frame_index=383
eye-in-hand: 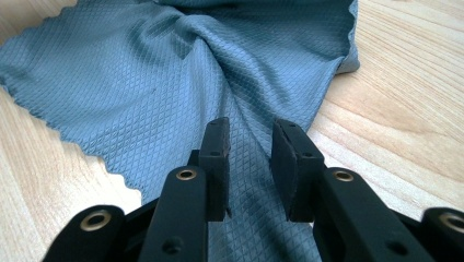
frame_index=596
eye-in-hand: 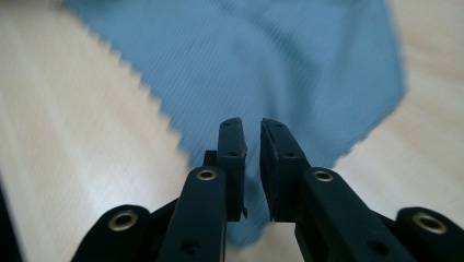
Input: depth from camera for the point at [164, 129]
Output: About 5.4 inches.
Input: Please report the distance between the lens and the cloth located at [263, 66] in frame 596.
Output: About 6.2 inches.
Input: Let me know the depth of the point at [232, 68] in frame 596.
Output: About 6.3 inches.
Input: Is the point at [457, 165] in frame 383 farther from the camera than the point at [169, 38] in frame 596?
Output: No.
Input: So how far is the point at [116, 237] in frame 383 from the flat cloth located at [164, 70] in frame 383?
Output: About 4.2 inches.
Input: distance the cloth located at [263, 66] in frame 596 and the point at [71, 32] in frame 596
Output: About 5.8 inches.
